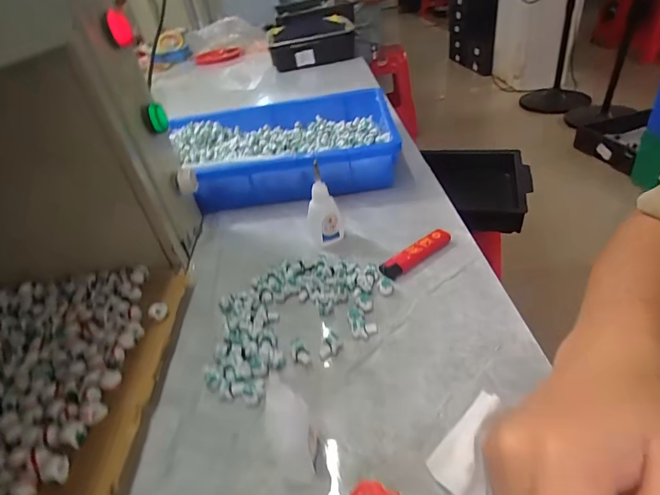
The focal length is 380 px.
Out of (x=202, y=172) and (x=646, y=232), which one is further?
(x=202, y=172)

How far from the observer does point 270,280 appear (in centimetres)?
36.1

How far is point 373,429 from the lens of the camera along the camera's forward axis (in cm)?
24.0

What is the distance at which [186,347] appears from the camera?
32.0 cm

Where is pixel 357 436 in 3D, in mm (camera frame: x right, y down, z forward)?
(17, 117, 238)

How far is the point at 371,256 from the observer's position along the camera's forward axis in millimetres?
381

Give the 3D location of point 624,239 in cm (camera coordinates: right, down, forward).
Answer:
(22.7, -0.6, 29.6)

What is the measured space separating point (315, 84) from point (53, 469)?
44.06 inches

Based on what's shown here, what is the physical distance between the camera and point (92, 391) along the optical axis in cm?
26.7

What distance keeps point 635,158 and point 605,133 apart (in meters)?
0.350

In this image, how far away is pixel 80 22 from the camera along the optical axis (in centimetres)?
29.2

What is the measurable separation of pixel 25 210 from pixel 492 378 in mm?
559

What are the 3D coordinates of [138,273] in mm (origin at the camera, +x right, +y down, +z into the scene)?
(-185, 26, 373)

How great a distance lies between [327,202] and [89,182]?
312mm

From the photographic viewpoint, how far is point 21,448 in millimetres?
239

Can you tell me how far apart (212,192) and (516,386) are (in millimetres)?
379

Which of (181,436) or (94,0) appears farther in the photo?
(94,0)

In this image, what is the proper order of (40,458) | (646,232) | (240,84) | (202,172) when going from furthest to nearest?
(240,84), (202,172), (646,232), (40,458)

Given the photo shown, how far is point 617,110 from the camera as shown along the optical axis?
223.7 centimetres

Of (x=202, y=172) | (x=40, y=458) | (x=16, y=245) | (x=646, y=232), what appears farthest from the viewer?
(x=16, y=245)

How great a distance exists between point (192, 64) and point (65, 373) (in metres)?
1.331

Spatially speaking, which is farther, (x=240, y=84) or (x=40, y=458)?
(x=240, y=84)

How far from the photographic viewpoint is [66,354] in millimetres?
301
